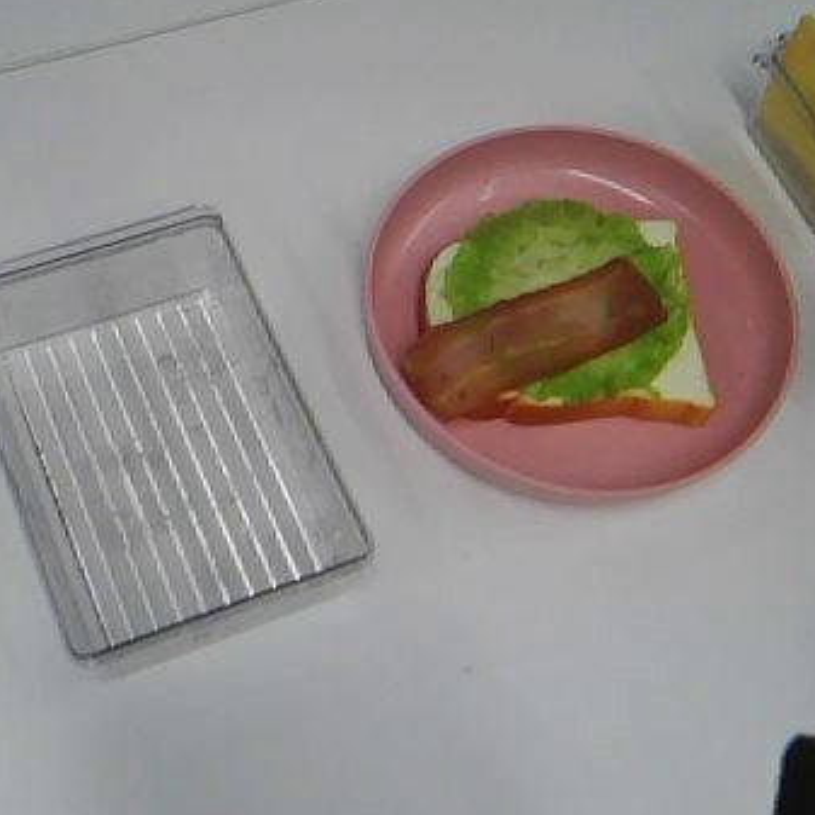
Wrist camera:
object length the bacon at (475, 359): 0.126 meters
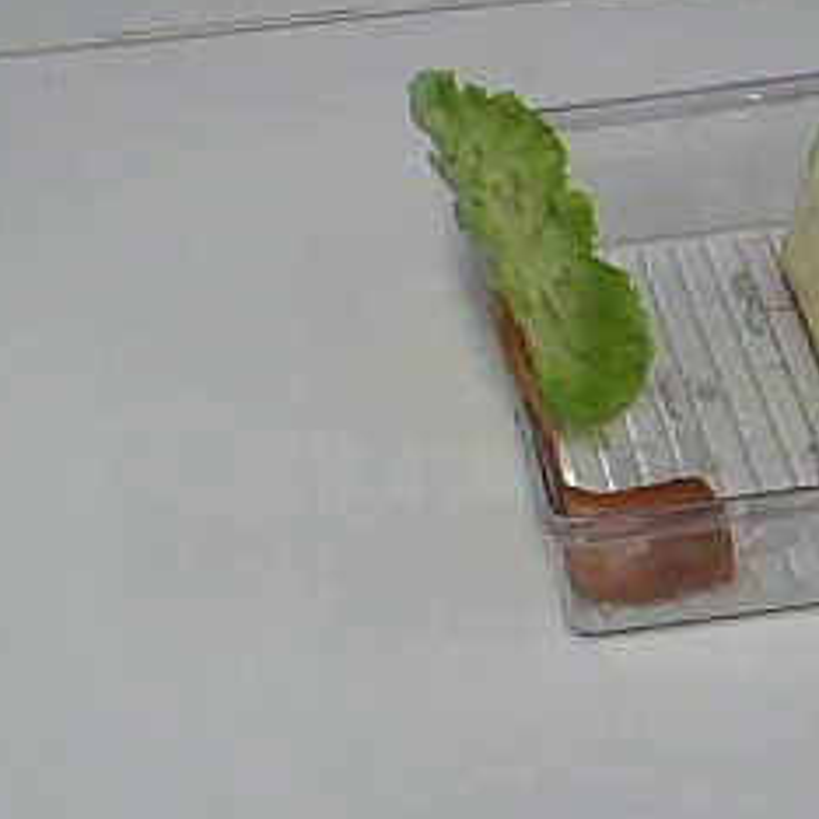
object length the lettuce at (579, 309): 0.106 meters
